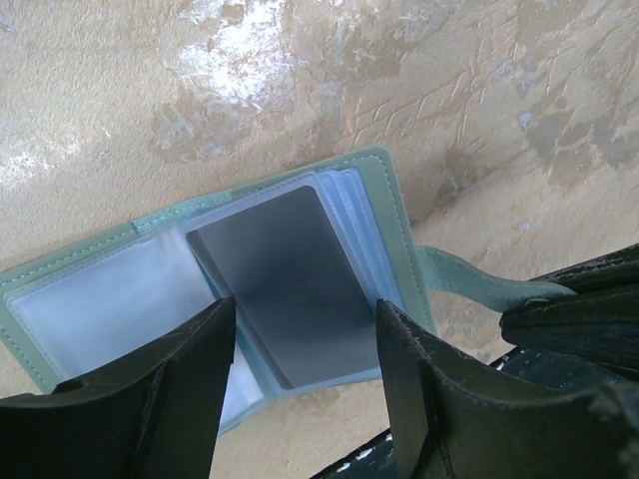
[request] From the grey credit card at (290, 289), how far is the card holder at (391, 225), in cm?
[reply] 4.5 cm
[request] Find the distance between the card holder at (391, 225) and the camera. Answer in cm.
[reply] 13.7 cm
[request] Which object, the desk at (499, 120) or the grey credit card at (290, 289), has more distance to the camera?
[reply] the desk
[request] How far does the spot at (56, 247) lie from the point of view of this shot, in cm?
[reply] 14.4 cm
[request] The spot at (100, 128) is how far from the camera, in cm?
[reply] 13.7 cm
